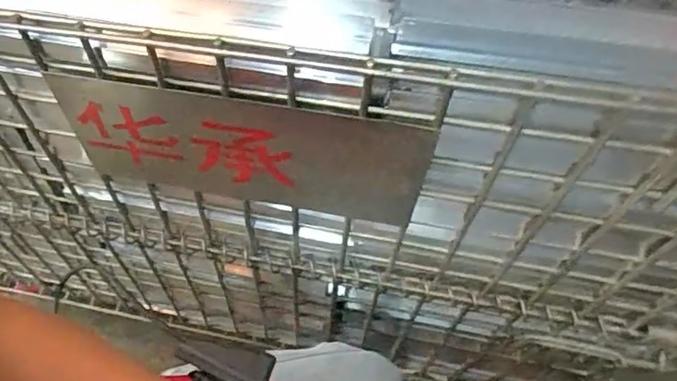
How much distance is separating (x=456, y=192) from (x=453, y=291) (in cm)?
19.2

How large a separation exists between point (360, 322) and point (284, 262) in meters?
0.20

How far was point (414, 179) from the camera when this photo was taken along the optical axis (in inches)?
18.17

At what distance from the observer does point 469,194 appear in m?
0.48

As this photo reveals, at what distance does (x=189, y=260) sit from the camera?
717 millimetres

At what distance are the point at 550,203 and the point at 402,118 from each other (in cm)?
14.3

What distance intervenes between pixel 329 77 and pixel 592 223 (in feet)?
0.80

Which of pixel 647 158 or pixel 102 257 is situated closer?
pixel 647 158

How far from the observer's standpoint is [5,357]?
334mm

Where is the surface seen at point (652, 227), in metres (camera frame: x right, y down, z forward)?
(0.230, 0.025, 0.472)

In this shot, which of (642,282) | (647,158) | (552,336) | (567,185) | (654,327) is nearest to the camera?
(647,158)

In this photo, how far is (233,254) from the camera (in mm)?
659

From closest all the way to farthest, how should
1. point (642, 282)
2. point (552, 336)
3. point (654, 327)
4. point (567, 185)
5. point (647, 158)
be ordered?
point (647, 158)
point (567, 185)
point (642, 282)
point (654, 327)
point (552, 336)

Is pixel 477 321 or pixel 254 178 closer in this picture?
pixel 254 178

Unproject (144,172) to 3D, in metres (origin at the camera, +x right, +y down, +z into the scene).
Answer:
(-0.185, -0.016, 0.521)

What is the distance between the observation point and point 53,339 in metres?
0.35

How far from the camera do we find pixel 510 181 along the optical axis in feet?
1.48

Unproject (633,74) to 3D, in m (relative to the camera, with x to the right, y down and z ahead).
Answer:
(0.180, -0.074, 0.382)

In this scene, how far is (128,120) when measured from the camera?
44.7cm

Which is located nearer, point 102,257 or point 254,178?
point 254,178

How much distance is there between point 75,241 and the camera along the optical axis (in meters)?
0.75

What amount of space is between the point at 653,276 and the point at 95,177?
0.53m

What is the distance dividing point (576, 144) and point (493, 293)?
26.6 centimetres
